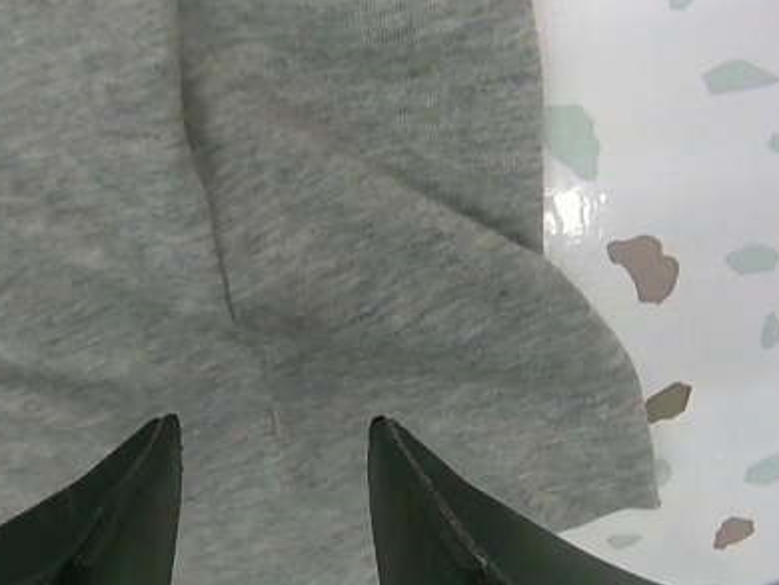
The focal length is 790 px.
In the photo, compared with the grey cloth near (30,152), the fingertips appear lower.
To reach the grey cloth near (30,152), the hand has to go left.
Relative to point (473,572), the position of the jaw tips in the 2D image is higher.
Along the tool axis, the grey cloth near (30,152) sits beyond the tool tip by 5.9 cm.
